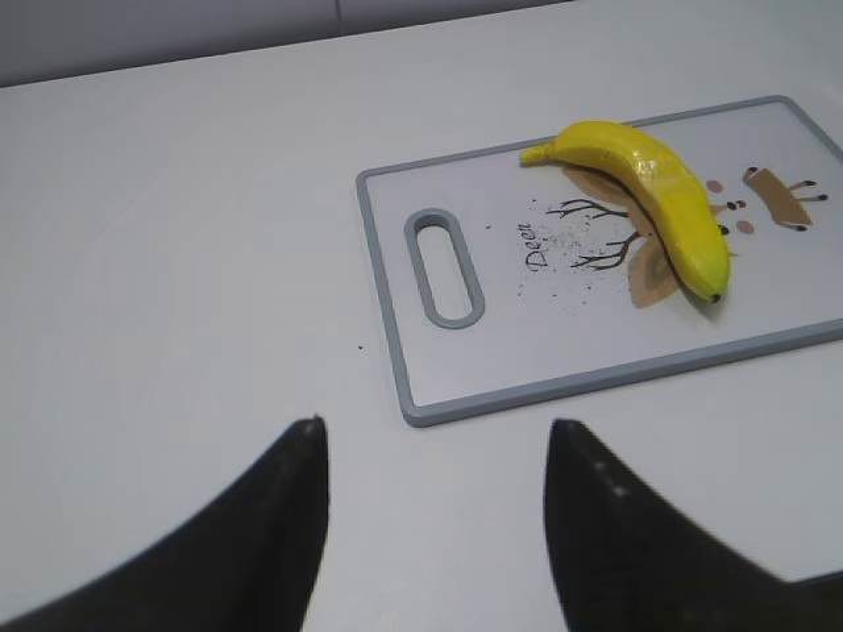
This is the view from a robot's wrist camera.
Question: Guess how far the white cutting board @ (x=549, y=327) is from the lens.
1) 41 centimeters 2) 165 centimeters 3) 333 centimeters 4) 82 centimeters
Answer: 1

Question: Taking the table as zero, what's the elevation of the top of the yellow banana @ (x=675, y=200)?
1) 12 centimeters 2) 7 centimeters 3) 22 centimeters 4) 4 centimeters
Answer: 4

